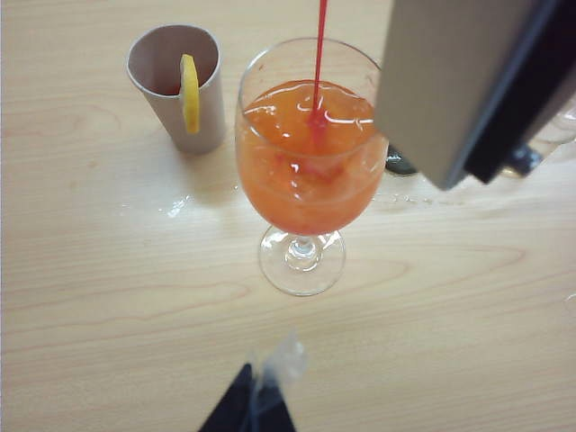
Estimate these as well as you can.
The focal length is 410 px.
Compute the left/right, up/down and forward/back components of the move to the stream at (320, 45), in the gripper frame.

1.9 cm right, 5.7 cm up, 13.7 cm forward

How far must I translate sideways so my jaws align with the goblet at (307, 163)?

1.3 cm right

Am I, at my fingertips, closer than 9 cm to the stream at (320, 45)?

no

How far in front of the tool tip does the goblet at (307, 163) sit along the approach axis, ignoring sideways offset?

approx. 9.5 cm

